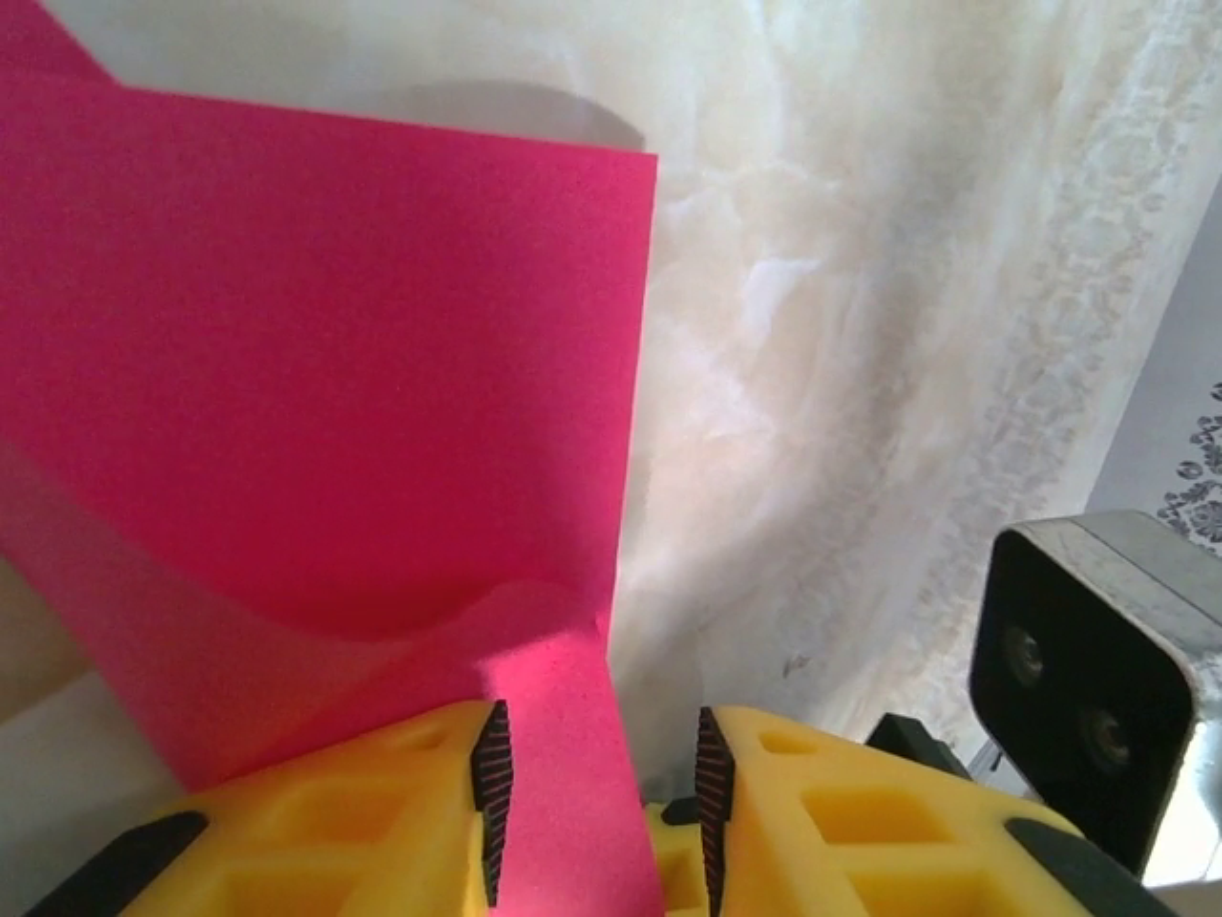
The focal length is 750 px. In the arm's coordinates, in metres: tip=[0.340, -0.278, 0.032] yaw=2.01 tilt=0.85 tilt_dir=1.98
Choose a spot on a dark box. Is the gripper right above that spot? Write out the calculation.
Dark box: pixel (1093, 679)
Where the gripper would land: (554, 704)
Gap right in the picture ≈ 0.056 m
Gap up in the picture ≈ -0.002 m
Picture right, in the arm's axes = (cos(yaw), sin(yaw)) = (cos(2.01), sin(2.01)) = (-0.425, 0.905)
Picture up, in the arm's axes = (-sin(yaw), cos(yaw)) = (-0.905, -0.425)
Move = gap right × picture right + gap up × picture up = 0.056 × (-0.425, 0.905) + (-0.002) × (-0.905, -0.425) = (-0.022, 0.052) m
Target = tip + move = (0.340, -0.278) + (-0.022, 0.052) = (0.318, -0.226) m
Length of the move = √((-0.022)² + 0.052²) = 0.056 m
Lined up (within 0.02 m)? 0.056 ≥ 0.02, so no
